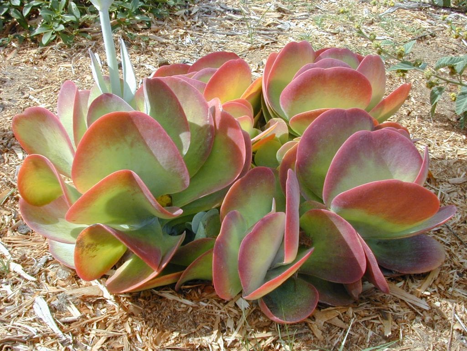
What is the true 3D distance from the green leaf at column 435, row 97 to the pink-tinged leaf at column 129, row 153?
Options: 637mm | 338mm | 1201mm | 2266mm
637mm
